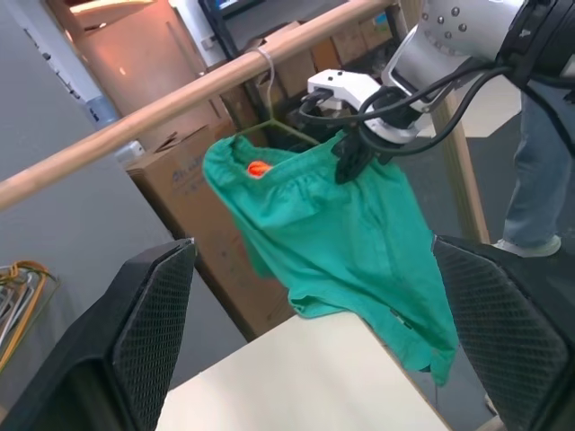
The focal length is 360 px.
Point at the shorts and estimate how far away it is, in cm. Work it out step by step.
Pixel: (346, 243)
Edges: (285, 287), (421, 213)
Apparent span = √((421 − 285)² + (287 − 213)²) = 155 px
Real span ≈ 20.8 cm
Depth = focal length × real span / apparent span = 360 × 20.8 / 155 = 48.3 cm
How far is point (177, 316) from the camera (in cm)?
8.7
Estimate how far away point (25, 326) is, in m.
0.49
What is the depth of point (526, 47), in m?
0.24
